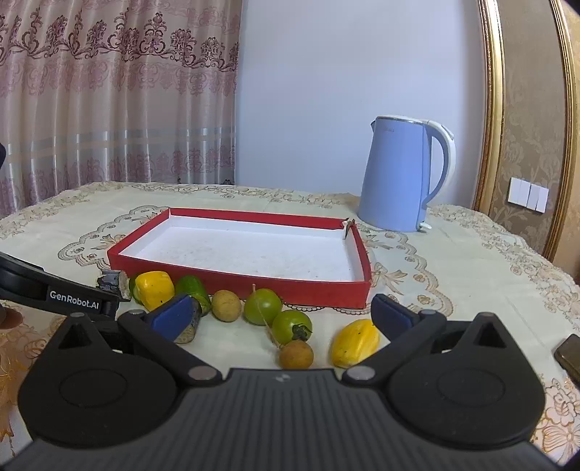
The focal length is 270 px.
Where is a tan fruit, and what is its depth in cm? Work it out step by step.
Pixel: (226, 304)
Edge pixels: (211, 305), (241, 305)
Apparent size = 241 - 211 = 30 px
Real size ≈ 2.8 cm
Depth = focal length · real size / apparent size = 270 · 2.8 / 30 = 25.2 cm
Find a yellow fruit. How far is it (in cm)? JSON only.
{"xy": [355, 342], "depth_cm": 20.1}
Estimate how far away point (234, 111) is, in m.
1.406
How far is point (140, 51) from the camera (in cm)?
87.6
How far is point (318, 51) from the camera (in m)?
1.093
